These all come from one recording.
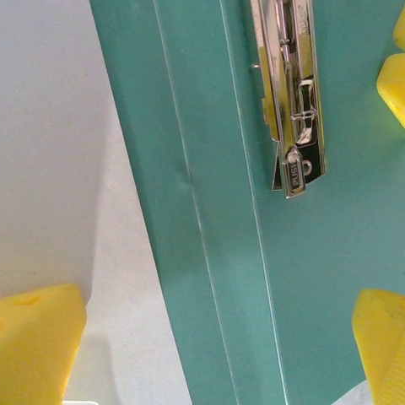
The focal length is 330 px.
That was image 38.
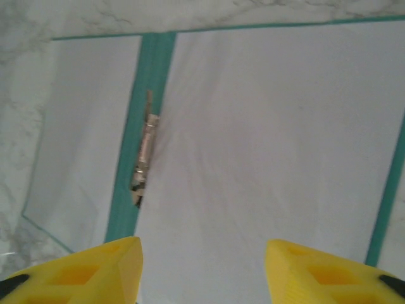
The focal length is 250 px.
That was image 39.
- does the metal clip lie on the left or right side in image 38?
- Right
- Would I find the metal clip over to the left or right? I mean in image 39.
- Left
